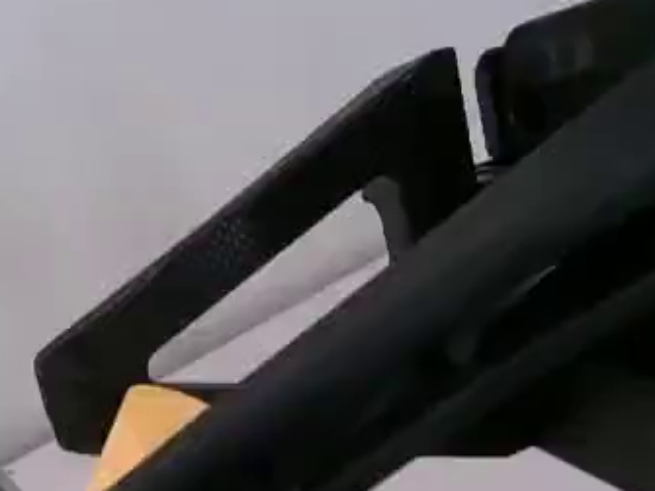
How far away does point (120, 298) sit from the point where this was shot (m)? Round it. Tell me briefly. In this image, the depth of point (120, 298) is roughly 0.11 m.
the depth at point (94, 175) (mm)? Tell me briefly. The range from the camera to point (94, 175) is 428 mm.
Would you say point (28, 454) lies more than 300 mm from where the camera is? yep
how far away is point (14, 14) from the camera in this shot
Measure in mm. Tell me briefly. Point (14, 14) has a depth from the camera of 361 mm.
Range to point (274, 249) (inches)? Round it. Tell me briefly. The camera sees point (274, 249) at a depth of 5 in.
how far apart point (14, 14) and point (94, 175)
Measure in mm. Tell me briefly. Between point (14, 14) and point (94, 175), the distance is 99 mm.
